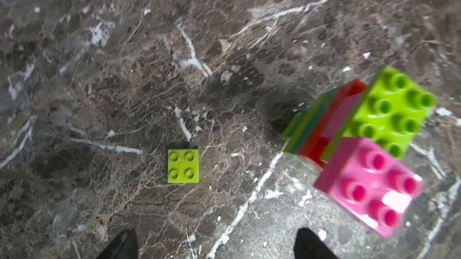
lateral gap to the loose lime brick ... 3 cm to the left
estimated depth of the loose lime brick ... 23 cm
